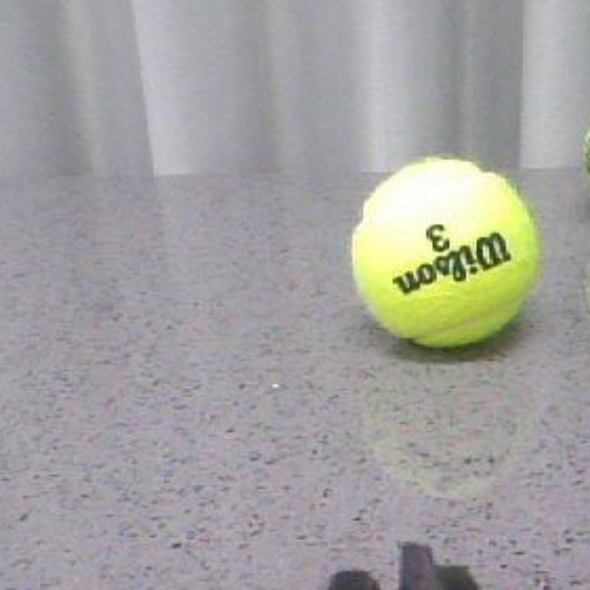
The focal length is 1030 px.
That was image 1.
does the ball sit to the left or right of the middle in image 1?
Right.
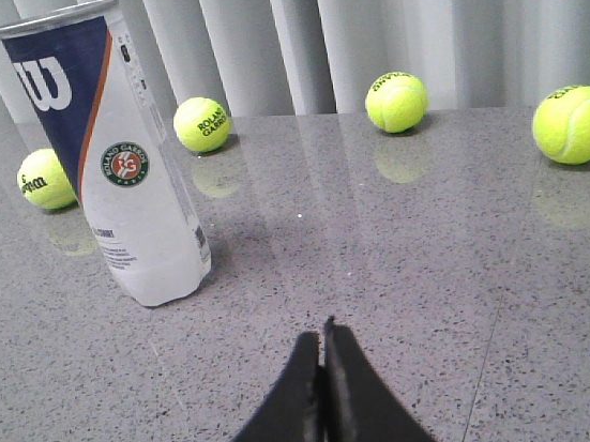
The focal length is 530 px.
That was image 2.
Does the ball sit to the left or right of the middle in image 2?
Right.
